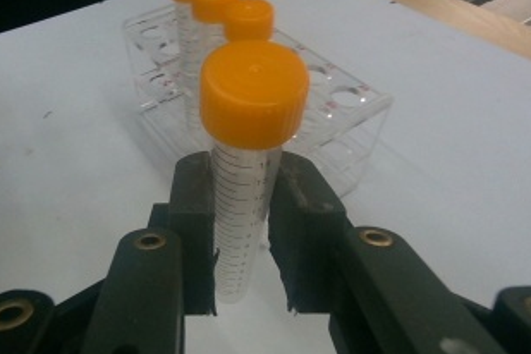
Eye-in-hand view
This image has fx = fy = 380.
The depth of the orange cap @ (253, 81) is 6 cm.
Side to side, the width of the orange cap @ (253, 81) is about 2 cm.
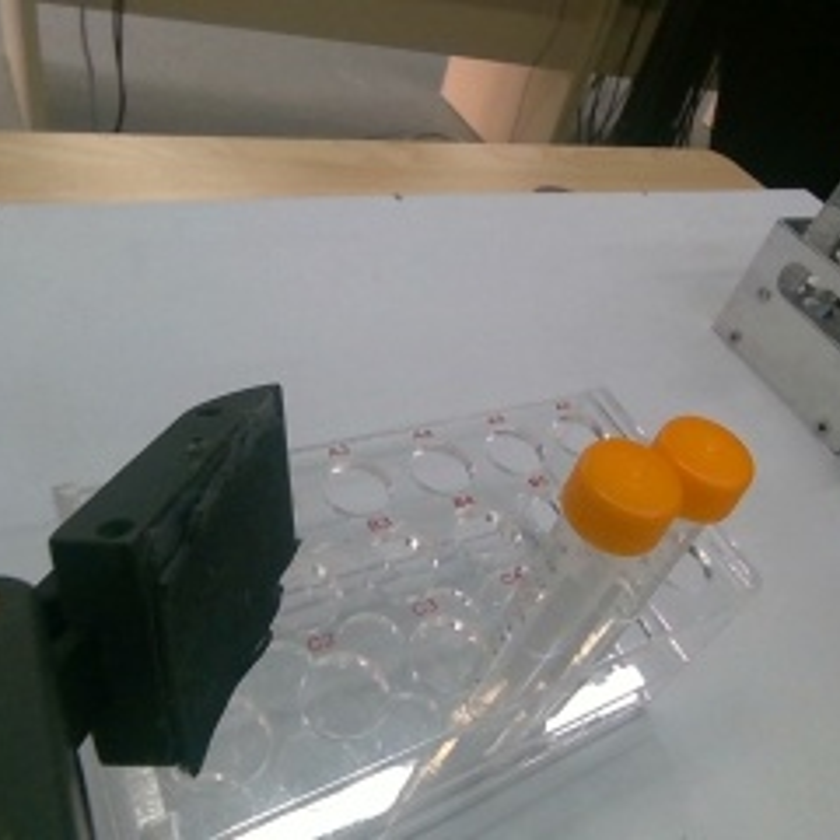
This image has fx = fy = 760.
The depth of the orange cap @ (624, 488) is 14 cm.
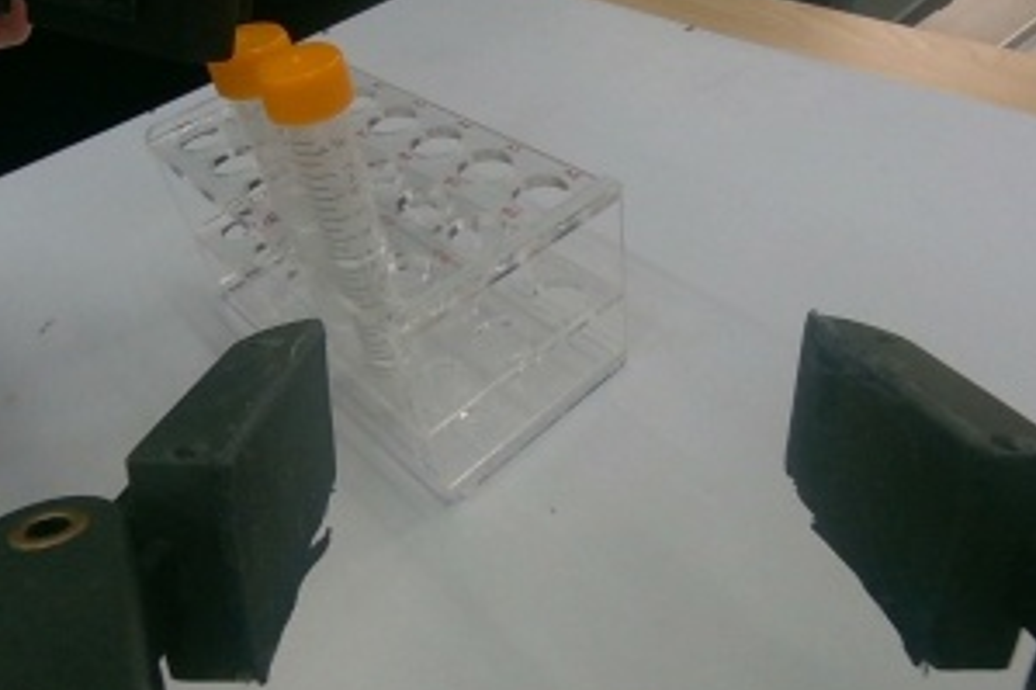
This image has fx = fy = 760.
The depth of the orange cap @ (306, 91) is 17 cm.
